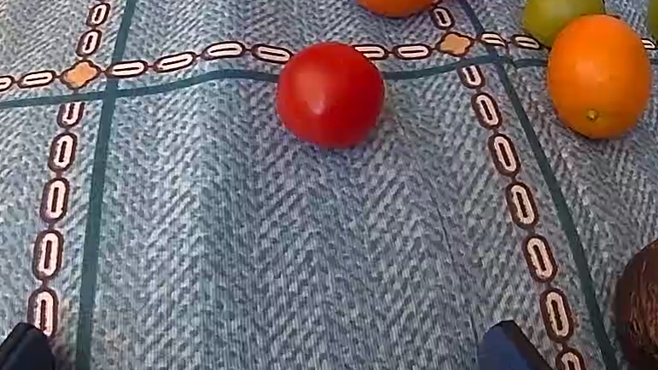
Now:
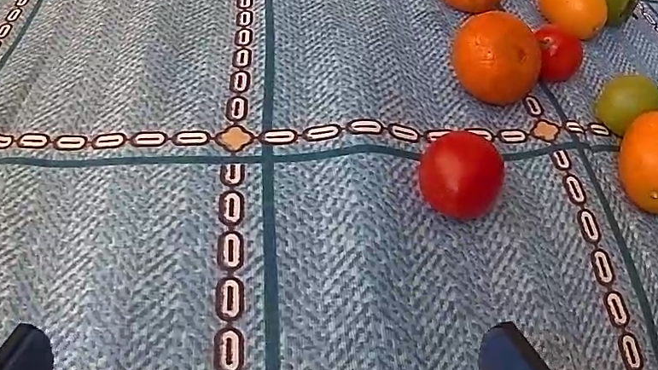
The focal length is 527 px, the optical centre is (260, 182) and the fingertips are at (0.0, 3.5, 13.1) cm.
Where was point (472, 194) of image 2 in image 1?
[341, 115]
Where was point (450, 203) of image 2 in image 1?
[313, 128]
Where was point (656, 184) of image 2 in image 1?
[594, 101]
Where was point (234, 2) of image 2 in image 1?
out of view
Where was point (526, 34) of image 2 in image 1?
out of view
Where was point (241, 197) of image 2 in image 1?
[75, 138]
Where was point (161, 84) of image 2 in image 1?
[19, 26]
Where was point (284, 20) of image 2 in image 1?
out of view
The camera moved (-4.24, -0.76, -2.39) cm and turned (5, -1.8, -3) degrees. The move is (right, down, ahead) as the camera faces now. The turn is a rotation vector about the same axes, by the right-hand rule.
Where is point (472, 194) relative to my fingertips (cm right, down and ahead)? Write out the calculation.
In image 1: (341, 115)
Lens distortion: too large to triangulate
Depth by eye ≈ 15.5 cm
Right of the camera ≈ 6.6 cm
Down from the camera ≈ 0.4 cm
From the fingertips = (right, down, depth) - fingertips = (6.6, 0.4, 15.5) - (0.0, 3.5, 13.1) = (6.6, -3.1, 2.4) cm
Between the fingers? no
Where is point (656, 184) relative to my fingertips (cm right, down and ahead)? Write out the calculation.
In image 1: (594, 101)
Lens distortion: too large to triangulate
Depth by eye ≈ 15.0 cm
Right of the camera ≈ 14.2 cm
Down from the camera ≈ 0.1 cm
From the fingertips = (right, down, depth) - fingertips = (14.2, 0.1, 15.0) - (0.0, 3.5, 13.1) = (14.2, -3.4, 1.9) cm
Between the fingers? no
